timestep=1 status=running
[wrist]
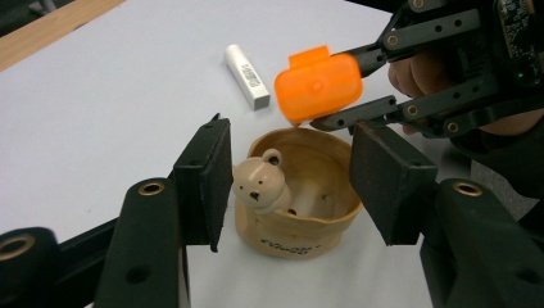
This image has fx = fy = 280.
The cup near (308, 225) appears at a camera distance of 6.1 inches.
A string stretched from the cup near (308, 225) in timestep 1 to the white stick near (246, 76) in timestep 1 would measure 7.8 inches.
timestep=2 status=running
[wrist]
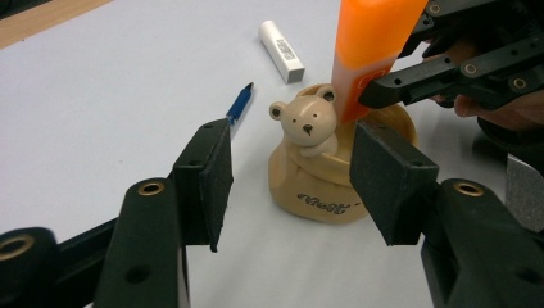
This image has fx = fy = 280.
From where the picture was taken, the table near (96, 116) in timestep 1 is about 11.2 inches away.
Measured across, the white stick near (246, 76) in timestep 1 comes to 0.9 inches.
